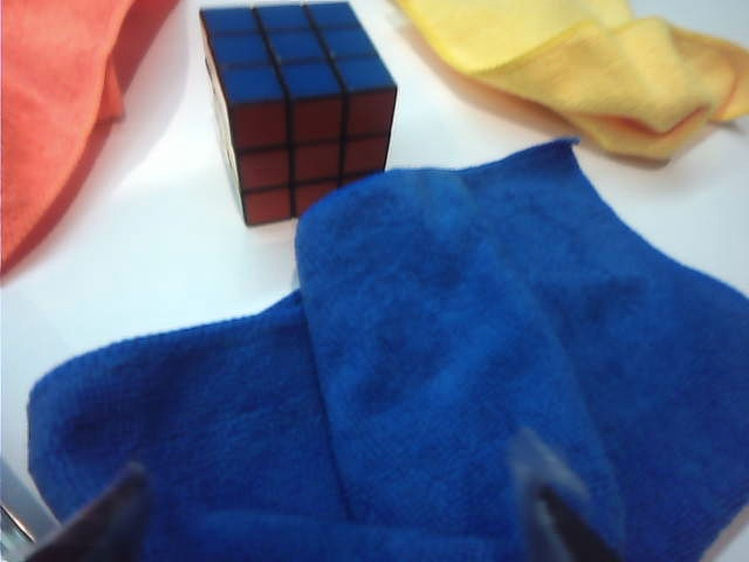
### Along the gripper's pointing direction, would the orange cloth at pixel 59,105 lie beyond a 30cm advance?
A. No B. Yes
A

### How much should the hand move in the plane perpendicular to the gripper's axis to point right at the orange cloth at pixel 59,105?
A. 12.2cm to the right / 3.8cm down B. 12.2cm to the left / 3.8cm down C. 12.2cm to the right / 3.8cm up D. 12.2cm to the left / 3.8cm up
D

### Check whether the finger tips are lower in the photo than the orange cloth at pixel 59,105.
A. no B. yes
B

